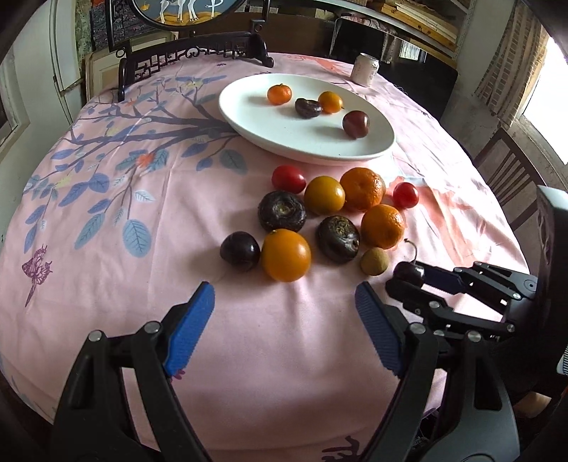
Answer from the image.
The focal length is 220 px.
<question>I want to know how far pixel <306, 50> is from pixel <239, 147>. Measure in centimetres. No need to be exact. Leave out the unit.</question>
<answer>113</answer>
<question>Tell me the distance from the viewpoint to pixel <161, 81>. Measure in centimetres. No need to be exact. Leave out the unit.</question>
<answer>35</answer>
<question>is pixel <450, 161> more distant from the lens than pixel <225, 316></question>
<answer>yes</answer>
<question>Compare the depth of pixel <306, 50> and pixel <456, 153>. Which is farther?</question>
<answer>pixel <306, 50></answer>
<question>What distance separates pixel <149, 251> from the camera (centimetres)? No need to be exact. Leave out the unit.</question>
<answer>16</answer>
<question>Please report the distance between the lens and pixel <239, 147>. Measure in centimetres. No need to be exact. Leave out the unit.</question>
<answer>24</answer>
